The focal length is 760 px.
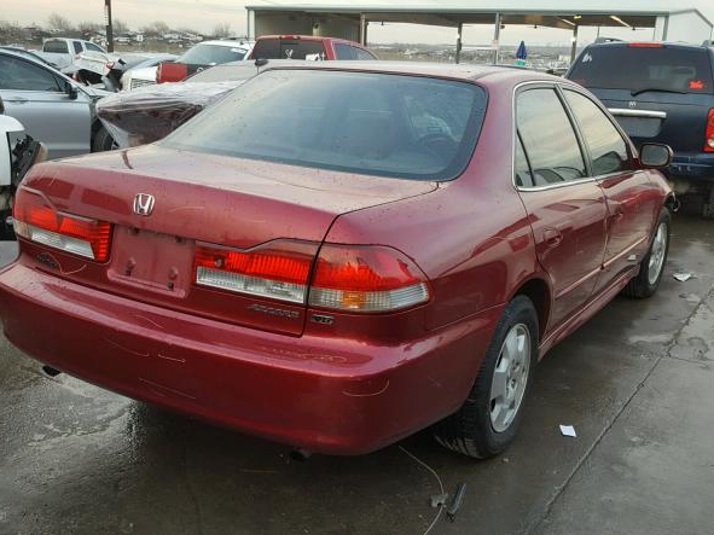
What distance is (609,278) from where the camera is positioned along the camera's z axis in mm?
4428

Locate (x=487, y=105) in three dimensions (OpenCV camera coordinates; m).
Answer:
(0.55, -0.68, 3.22)

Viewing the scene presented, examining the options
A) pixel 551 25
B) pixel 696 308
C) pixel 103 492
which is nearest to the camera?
pixel 103 492

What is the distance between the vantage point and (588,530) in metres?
2.78

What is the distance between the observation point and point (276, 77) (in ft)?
12.5

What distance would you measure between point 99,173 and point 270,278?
83cm

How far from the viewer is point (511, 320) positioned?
3042 mm

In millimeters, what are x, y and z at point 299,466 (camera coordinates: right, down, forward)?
(-238, 816, 3121)

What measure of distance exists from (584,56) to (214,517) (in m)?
7.78

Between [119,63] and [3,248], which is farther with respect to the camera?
[119,63]

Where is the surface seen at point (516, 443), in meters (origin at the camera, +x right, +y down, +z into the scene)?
(0.71, 0.79, 3.42)

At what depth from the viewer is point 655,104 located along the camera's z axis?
8.20 meters

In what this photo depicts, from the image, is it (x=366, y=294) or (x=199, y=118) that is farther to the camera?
(x=199, y=118)

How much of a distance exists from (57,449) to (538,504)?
1.97 meters

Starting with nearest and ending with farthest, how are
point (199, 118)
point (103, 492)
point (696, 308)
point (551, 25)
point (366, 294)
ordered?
1. point (366, 294)
2. point (103, 492)
3. point (199, 118)
4. point (696, 308)
5. point (551, 25)

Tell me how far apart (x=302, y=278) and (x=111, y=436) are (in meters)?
1.46

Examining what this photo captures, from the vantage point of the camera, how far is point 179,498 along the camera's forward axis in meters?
2.86

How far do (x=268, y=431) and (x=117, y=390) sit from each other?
2.05 feet

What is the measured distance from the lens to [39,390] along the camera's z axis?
12.3ft

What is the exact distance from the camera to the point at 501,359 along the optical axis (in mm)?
3121

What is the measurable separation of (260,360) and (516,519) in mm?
1180

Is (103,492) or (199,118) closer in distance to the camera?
(103,492)

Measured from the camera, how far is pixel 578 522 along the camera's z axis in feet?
9.28
